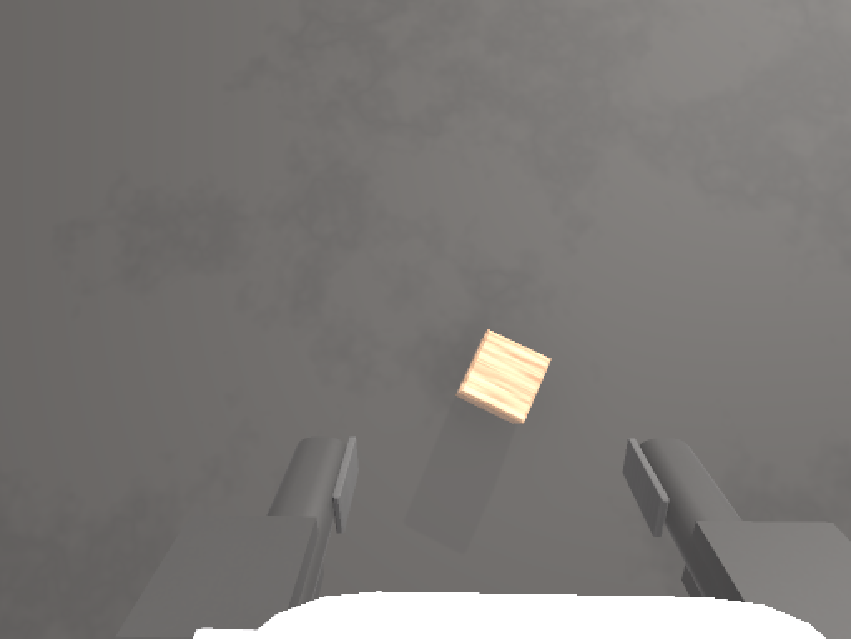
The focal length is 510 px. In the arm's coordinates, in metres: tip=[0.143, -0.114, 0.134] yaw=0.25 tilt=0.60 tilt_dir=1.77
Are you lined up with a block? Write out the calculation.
Block: pixel (504, 378)
Going straight down, the gripper lands at: (462, 440)
Error right in the picture ~ 0.013 m
Error up in the picture ~ 0.024 m
Picture right, in the arm's axes = (cos(yaw), sin(yaw)) = (cos(0.25), sin(0.25)) = (0.969, 0.247)
Picture up, in the arm's axes = (-sin(yaw), cos(yaw)) = (-0.247, 0.969)
Move = error right * picture right + error up * picture up = 0.013 * (0.969, 0.247) + 0.024 * (-0.247, 0.969) = (0.007, 0.026) m
Target = tip + move = (0.143, -0.114) + (0.007, 0.026) = (0.150, -0.088) m
Length of the move = sqrt(0.007**2 + 0.026**2) = 0.027 m
Lined up (within 0.02 m)? 0.027 >= 0.02, so no
